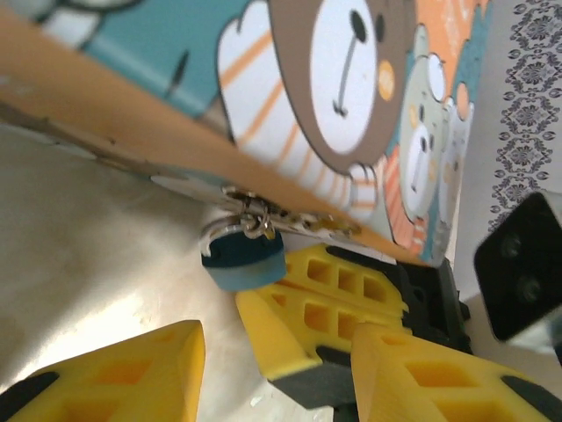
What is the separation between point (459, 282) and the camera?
24.58 inches

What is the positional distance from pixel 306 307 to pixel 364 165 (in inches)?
2.99

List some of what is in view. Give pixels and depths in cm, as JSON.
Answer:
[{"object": "tin", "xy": [351, 88], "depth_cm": 6.1}, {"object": "padlock", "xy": [243, 259], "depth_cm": 10.3}]

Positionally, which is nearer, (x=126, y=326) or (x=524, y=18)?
(x=126, y=326)

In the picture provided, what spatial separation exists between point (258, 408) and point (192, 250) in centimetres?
10.0

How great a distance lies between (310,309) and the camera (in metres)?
0.131

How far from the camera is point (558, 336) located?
105 millimetres

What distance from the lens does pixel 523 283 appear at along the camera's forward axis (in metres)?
0.113

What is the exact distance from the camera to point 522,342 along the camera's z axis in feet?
0.367

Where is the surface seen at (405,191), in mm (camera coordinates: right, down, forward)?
(33, -6, 87)

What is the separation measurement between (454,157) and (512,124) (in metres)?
0.519

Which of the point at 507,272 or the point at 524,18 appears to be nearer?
the point at 507,272

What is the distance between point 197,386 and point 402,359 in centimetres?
5.1

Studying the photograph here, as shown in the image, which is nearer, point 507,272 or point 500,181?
point 507,272

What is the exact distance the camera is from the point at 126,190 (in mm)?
105

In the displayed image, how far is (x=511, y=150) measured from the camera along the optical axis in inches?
21.07

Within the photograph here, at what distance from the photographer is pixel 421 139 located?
0.299ft

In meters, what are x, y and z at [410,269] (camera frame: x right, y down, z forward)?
(0.066, 0.027, 0.167)
